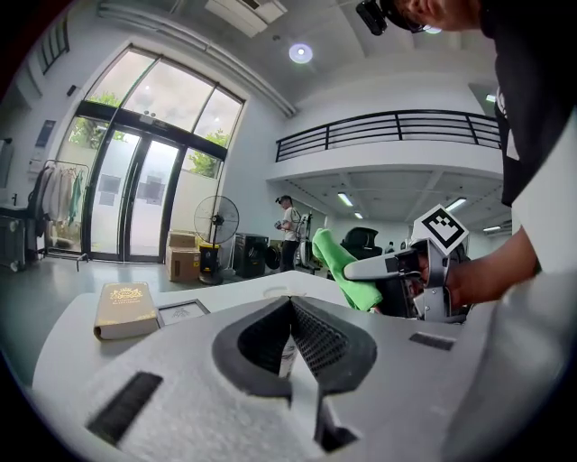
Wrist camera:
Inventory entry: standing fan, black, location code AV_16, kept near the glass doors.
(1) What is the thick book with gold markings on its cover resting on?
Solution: The white table
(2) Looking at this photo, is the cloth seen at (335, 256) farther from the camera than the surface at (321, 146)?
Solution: no
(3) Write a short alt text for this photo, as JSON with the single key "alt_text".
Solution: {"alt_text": "Wide-angle gripper view of a white table in a bright, high-ceilinged room with glass doors and a balcony"}
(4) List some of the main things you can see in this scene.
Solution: Glass doors, standing fan, cardboard box, book, clothes rack, balcony railing, people, gripper
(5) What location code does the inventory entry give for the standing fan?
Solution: The location code given for the standing fan is AV_16.
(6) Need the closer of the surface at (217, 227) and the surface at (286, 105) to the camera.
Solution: the surface at (217, 227)
